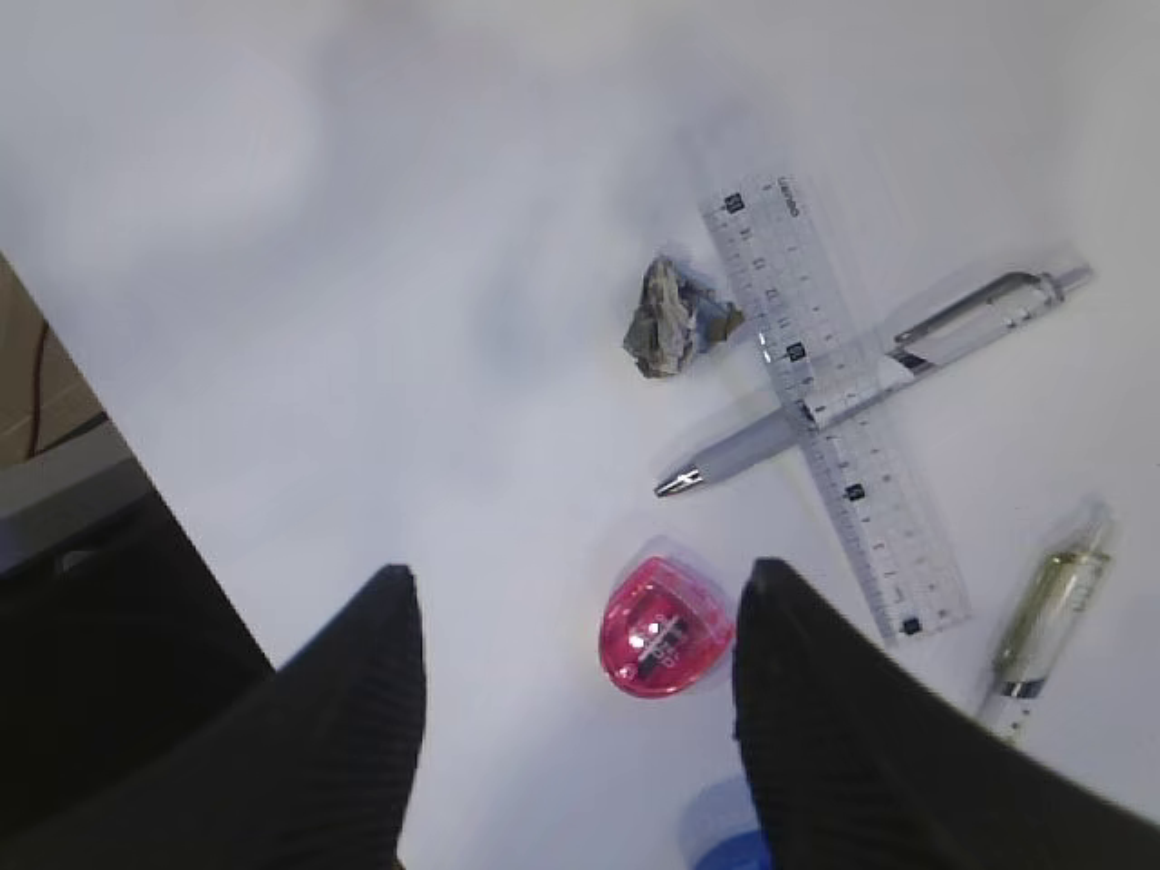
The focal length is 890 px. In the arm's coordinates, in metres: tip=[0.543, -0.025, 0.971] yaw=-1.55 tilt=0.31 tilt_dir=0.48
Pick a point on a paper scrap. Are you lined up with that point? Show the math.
Paper scrap: pixel (675, 316)
Where the gripper would land: (638, 395)
Error right in the image ≈ 0.012 m
Error up in the image ≈ 0.027 m
Image right, in the arm's axes = (cos(yaw), sin(yaw)) = (cos(-1.55), sin(-1.55)) = (0.021, -1.000)
Image up, in the arm's axes = (-sin(yaw), cos(yaw)) = (1.000, 0.021)
Move = error right * image right + error up * image up = 0.012 * (0.021, -1.000) + 0.027 * (1.000, 0.021) = (0.027, -0.011) m
New position = tip + move = (0.543, -0.025) + (0.027, -0.011) = (0.570, -0.036) m
Length of the move = sqrt(0.027^2 + (-0.011)^2) = 0.029 m
Lined up (within 0.02 m)? 0.029 >= 0.02, so no
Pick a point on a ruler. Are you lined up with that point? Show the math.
Ruler: pixel (834, 408)
Where the gripper would land: (638, 395)
Error right in the image ≈ 0.063 m
Error up in the image ≈ -0.002 m
Image right, in the arm's axes = (cos(yaw), sin(yaw)) = (cos(-1.55), sin(-1.55)) = (0.021, -1.000)
Image up, in the arm's axes = (-sin(yaw), cos(yaw)) = (1.000, 0.021)
Move = error right * image right + error up * image up = 0.063 * (0.021, -1.000) + (-0.002) * (1.000, 0.021) = (-0.001, -0.063) m
New position = tip + move = (0.543, -0.025) + (-0.001, -0.063) = (0.542, -0.088) m
Length of the move = sqrt((-0.001)^2 + (-0.063)^2) = 0.063 m
Lined up (within 0.02 m)? 0.063 >= 0.02, so no
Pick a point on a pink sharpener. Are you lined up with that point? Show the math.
Pink sharpener: pixel (667, 626)
Where the gripper would land: (638, 395)
Error right in the image ≈ 0.012 m
Error up in the image ≈ -0.071 m
Image right, in the arm's axes = (cos(yaw), sin(yaw)) = (cos(-1.55), sin(-1.55)) = (0.021, -1.000)
Image up, in the arm's axes = (-sin(yaw), cos(yaw)) = (1.000, 0.021)
Move = error right * image right + error up * image up = 0.012 * (0.021, -1.000) + (-0.071) * (1.000, 0.021) = (-0.071, -0.013) m
New position = tip + move = (0.543, -0.025) + (-0.071, -0.013) = (0.472, -0.038) m
Length of the move = sqrt((-0.071)^2 + (-0.013)^2) = 0.072 m
Lined up (within 0.02 m)? 0.072 >= 0.02, so no
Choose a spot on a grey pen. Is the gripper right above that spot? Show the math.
Grey pen: pixel (872, 379)
Where the gripper would land: (638, 395)
Error right in the image ≈ 0.074 m
Error up in the image ≈ 0.007 m
Image right, in the arm's axes = (cos(yaw), sin(yaw)) = (cos(-1.55), sin(-1.55)) = (0.021, -1.000)
Image up, in the arm's axes = (-sin(yaw), cos(yaw)) = (1.000, 0.021)
Move = error right * image right + error up * image up = 0.074 * (0.021, -1.000) + 0.007 * (1.000, 0.021) = (0.009, -0.074) m
New position = tip + move = (0.543, -0.025) + (0.009, -0.074) = (0.552, -0.099) m
Length of the move = sqrt(0.009^2 + (-0.074)^2) = 0.075 m
Lined up (within 0.02 m)? 0.075 >= 0.02, so no
